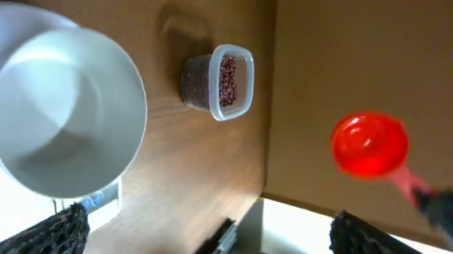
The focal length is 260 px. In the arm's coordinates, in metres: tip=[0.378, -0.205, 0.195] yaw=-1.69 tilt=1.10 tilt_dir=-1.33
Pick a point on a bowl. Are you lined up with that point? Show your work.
Bowl: pixel (62, 120)
Where the gripper would land if lowered vertically: (5, 166)
Offset right in the picture ~ 0.047 m
Offset up in the picture ~ 0.026 m
Picture right, in the arm's axes = (cos(yaw), sin(yaw)) = (cos(-1.69), sin(-1.69)) = (-0.119, -0.993)
Picture up, in the arm's axes = (-sin(yaw), cos(yaw)) = (0.993, -0.119)
Move = offset right * picture right + offset up * picture up = 0.047 * (-0.119, -0.993) + 0.026 * (0.993, -0.119) = (0.020, -0.050) m
Goal = tip + move = (0.378, -0.205) + (0.020, -0.050) = (0.398, -0.255) m
Distance to move = sqrt(0.020**2 + (-0.050)**2) = 0.054 m
Lined up (within 0.02 m)? 0.054 >= 0.02, so no
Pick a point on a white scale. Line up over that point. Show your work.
White scale: pixel (1, 208)
Where the gripper would land if lowered vertically: (5, 166)
Offset right in the picture ~ 0.008 m
Offset up in the picture ~ -0.041 m
Picture right, in the arm's axes = (cos(yaw), sin(yaw)) = (cos(-1.69), sin(-1.69)) = (-0.119, -0.993)
Picture up, in the arm's axes = (-sin(yaw), cos(yaw)) = (0.993, -0.119)
Move = offset right * picture right + offset up * picture up = 0.008 * (-0.119, -0.993) + (-0.041) * (0.993, -0.119) = (-0.042, -0.003) m
Goal = tip + move = (0.378, -0.205) + (-0.042, -0.003) = (0.336, -0.208) m
Distance to move = sqrt((-0.042)**2 + (-0.003)**2) = 0.042 m
Lined up before moving (within 0.02 m)? 0.042 >= 0.02, so no
